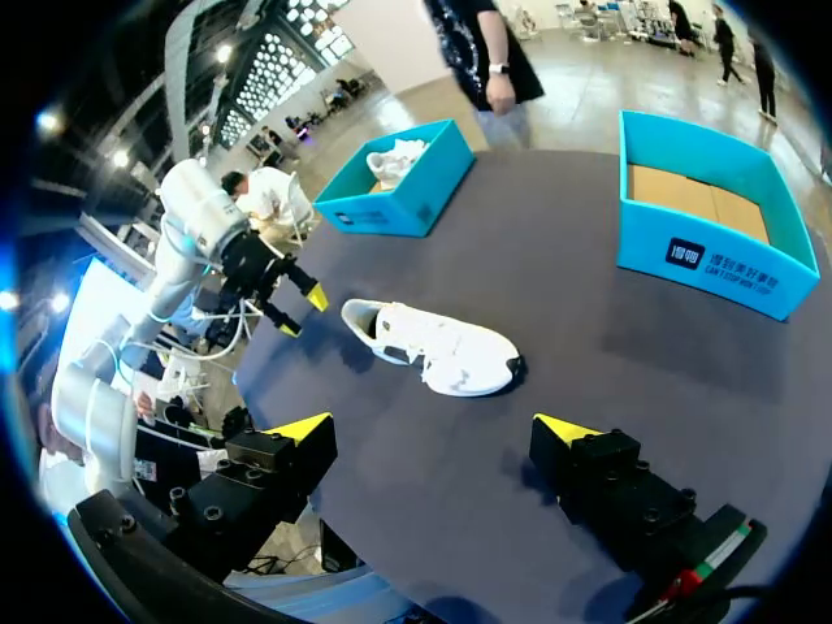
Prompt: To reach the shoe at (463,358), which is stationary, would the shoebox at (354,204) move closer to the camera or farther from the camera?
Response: Closer

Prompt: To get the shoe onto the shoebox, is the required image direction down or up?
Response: Up

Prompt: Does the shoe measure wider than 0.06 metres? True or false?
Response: True

